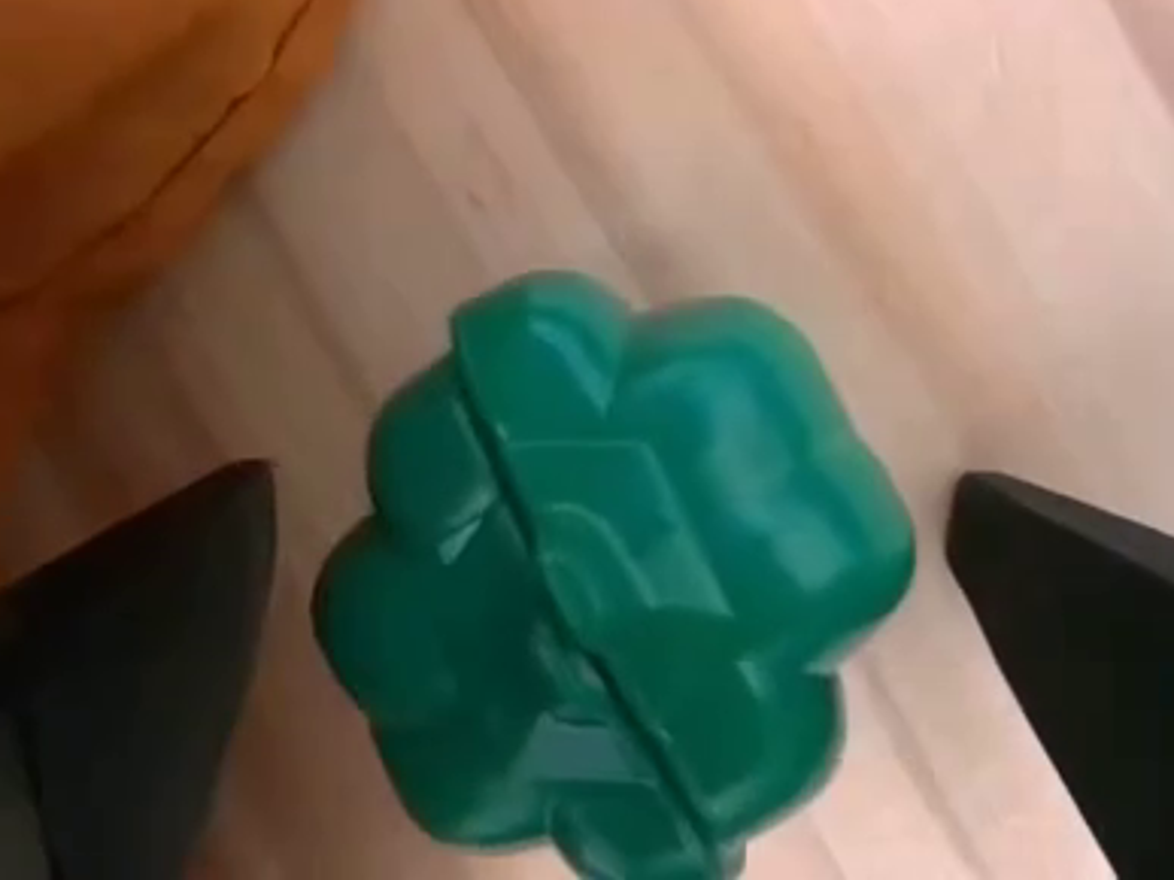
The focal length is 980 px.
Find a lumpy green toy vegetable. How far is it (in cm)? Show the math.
Position in the image: (602, 581)
Edge pixels: (367, 488), (843, 661)
Apparent size = sqrt((843 - 367)**2 + (661 - 488)**2) = 506 px
Actual size ~ 3.9 cm
Depth = focal length * actual size / apparent size = 980 * 3.9 / 506 = 7.6 cm
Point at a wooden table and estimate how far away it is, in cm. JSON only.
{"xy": [1136, 122], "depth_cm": 9.0}
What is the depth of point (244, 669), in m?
0.095
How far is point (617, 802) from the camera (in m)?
0.074
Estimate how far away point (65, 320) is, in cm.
10.7
